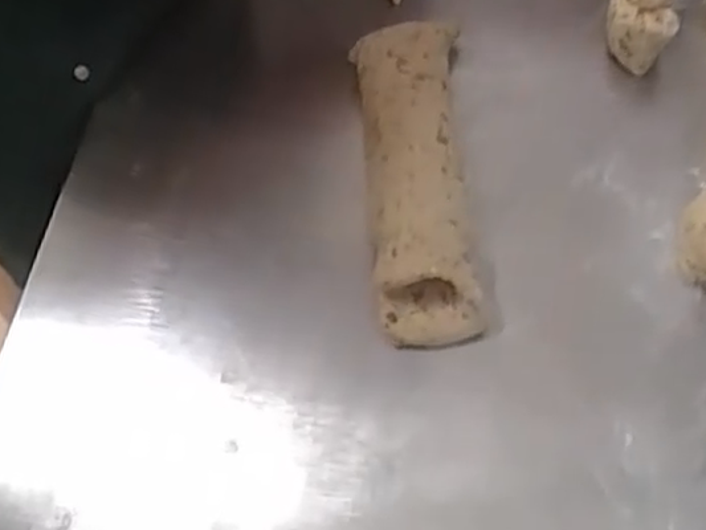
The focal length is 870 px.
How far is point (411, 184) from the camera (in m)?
0.517
